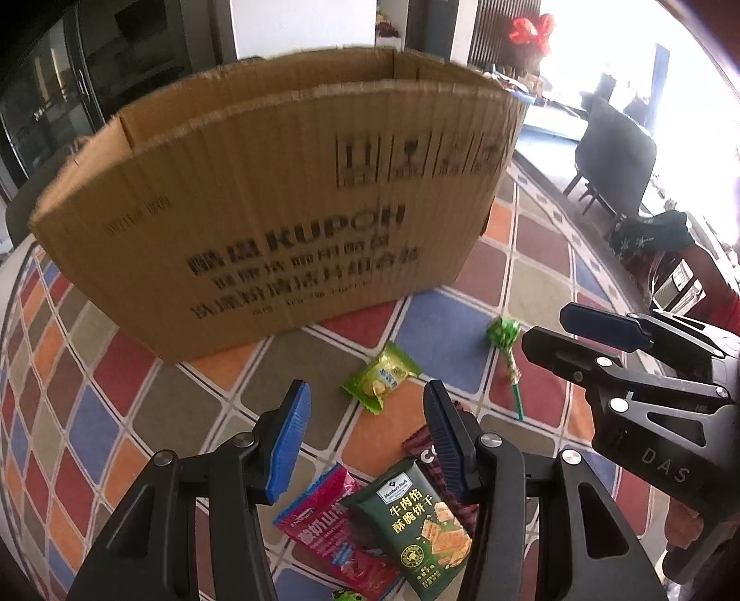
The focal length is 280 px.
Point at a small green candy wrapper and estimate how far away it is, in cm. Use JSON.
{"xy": [384, 374], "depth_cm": 16.5}
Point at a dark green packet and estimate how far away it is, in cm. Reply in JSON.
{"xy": [415, 526], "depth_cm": 11.7}
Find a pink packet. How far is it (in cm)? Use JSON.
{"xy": [317, 520], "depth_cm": 12.2}
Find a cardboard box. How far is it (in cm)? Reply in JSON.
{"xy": [250, 201], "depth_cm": 9.1}
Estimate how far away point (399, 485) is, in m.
0.13
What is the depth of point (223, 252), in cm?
10.7
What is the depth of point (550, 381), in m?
0.18
